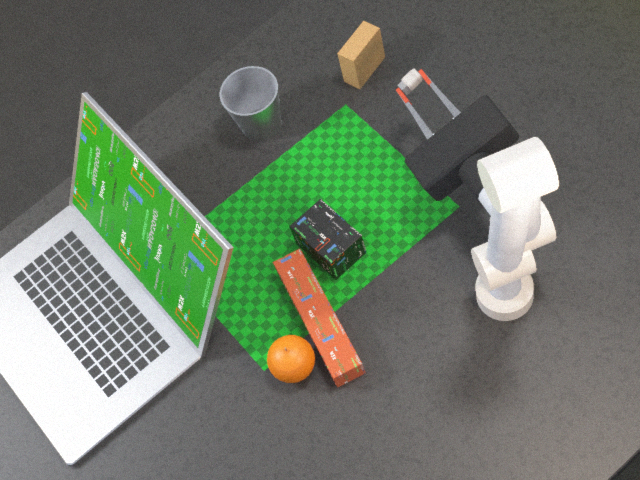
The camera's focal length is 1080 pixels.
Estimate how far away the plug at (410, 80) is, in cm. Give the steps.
Real span ≈ 3.3 cm
Edge pixels: (402, 90), (418, 73)
Span in pixels = √((418 - 402)² + (90 - 73)²) = 23 px
Depth = focal length · real span / span in pixels = 1080 · 3.3 / 23 = 155.0 cm
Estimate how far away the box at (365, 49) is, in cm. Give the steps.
Real span ≈ 8.9 cm
Edge pixels: (344, 77), (379, 31)
Span in pixels = √((379 - 344)² + (77 - 31)²) = 58 px
Depth = focal length · real span / span in pixels = 1080 · 8.9 / 58 = 165.7 cm
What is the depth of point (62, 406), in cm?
151.9
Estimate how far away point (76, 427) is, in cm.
150.0
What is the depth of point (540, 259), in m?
1.514
